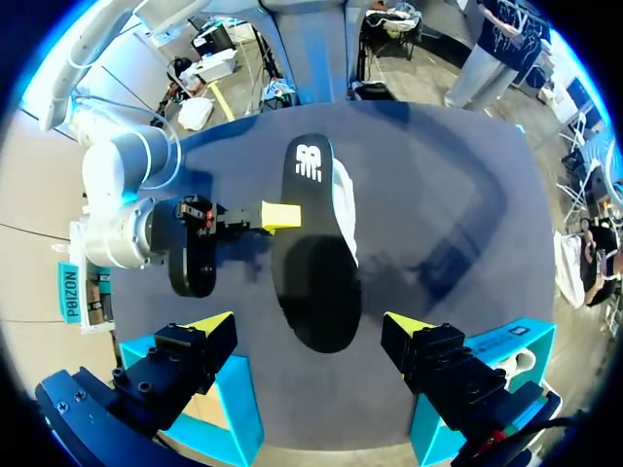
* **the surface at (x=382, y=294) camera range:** 0.39 m
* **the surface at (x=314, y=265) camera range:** 0.20 m
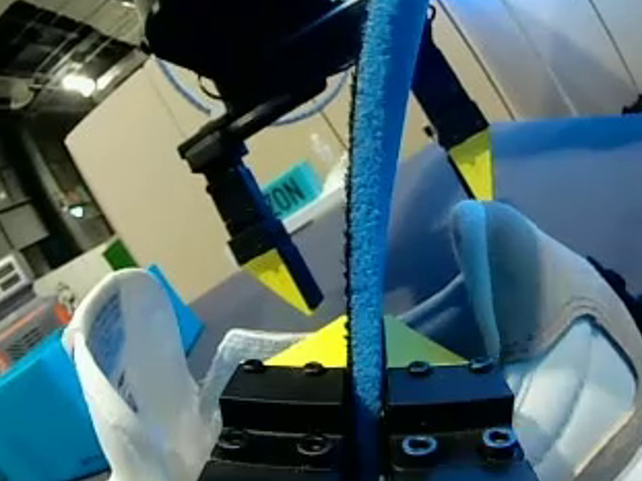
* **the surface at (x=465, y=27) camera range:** 1.85 m
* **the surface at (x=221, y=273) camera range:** 2.66 m
